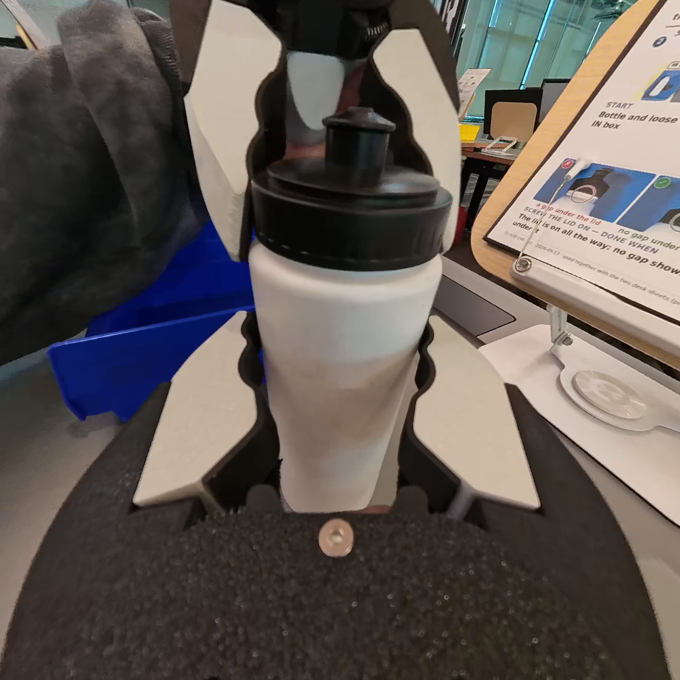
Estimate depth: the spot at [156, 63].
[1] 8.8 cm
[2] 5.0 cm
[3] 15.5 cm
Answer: 3
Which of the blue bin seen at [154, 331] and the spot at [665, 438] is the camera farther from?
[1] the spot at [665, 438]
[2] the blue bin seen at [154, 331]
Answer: 1
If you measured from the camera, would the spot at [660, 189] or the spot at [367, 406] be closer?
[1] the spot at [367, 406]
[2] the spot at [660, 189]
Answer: 1
